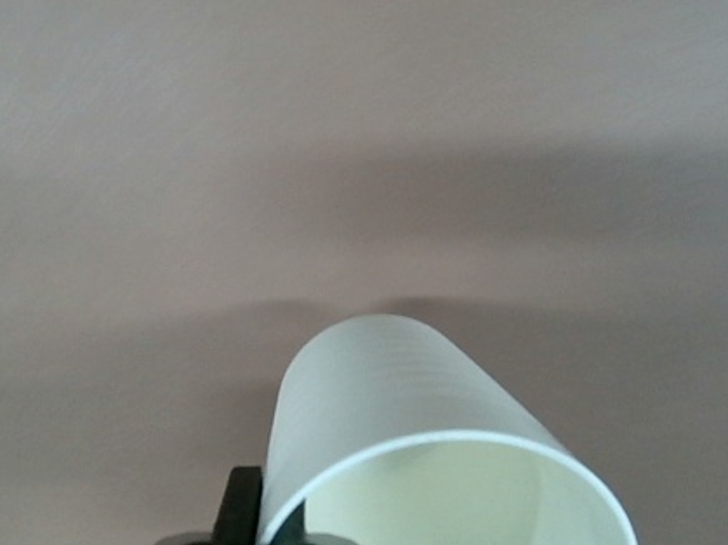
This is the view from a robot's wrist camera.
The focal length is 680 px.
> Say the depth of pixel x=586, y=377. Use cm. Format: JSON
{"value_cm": 24.6}
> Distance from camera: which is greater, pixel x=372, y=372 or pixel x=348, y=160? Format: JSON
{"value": "pixel x=348, y=160"}
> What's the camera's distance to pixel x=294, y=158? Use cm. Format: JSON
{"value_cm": 22.5}
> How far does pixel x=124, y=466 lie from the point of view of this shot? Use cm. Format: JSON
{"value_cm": 24.2}
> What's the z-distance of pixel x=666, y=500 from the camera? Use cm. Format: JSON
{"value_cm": 25.7}
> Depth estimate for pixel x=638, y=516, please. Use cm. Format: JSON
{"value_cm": 25.8}
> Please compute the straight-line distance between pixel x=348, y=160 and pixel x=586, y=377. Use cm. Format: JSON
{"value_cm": 11.4}
